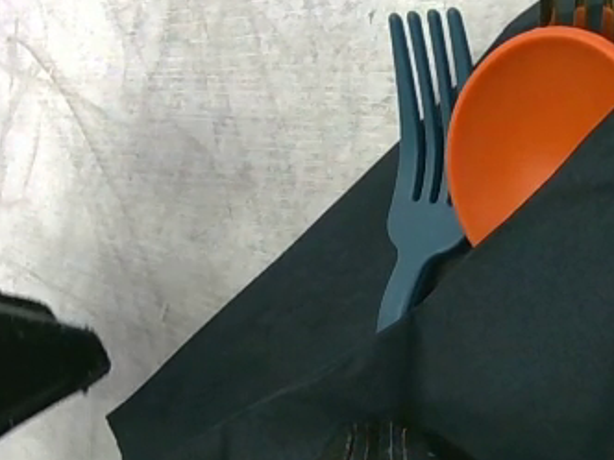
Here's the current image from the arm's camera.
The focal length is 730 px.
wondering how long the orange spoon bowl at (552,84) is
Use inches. Best guess, 1.4 in.
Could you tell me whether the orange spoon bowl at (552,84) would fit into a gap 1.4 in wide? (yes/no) Yes
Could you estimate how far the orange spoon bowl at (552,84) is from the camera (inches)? Looks like 4.8 in.
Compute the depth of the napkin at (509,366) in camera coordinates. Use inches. 5.2 in, roughly.
